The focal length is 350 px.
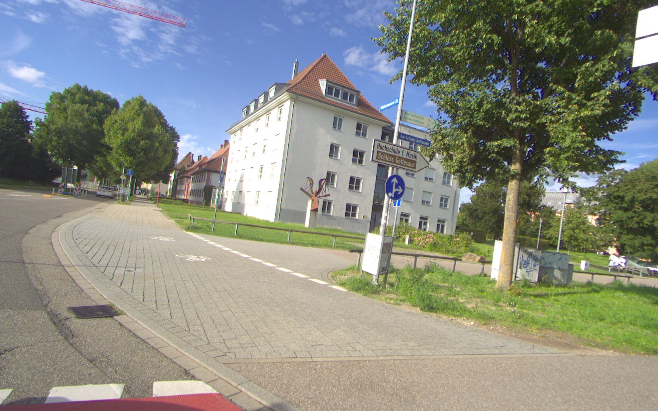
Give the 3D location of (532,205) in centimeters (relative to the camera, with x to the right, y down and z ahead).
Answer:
(3973, 7, 6875)

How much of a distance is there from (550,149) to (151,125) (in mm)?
39902

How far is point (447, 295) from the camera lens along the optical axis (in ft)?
26.5

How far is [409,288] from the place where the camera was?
751 cm

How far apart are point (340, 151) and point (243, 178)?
48.3 feet

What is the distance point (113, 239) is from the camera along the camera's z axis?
34.8ft

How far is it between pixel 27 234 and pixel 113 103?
67319 millimetres

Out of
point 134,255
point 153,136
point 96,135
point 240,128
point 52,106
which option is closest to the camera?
point 134,255

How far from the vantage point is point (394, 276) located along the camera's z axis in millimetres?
10606

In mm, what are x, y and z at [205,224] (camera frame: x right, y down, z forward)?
(-6892, 1046, 19611)

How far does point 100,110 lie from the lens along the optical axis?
61.3 metres

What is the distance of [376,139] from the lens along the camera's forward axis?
7.92 m

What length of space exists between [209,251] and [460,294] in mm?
7209

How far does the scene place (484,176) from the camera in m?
10.4

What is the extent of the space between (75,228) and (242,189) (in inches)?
1250

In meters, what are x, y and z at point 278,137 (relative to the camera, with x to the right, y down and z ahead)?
(-4.94, -6.38, 34.49)

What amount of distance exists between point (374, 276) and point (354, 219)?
2627 centimetres

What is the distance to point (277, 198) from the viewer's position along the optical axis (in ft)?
106

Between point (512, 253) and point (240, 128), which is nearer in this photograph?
point (512, 253)

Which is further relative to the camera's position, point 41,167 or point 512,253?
point 41,167

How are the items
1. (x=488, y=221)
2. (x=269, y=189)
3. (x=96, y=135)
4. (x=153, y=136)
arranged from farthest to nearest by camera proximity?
(x=488, y=221)
(x=96, y=135)
(x=153, y=136)
(x=269, y=189)

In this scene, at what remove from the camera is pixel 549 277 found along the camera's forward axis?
12.4 m

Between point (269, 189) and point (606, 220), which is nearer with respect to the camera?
point (269, 189)
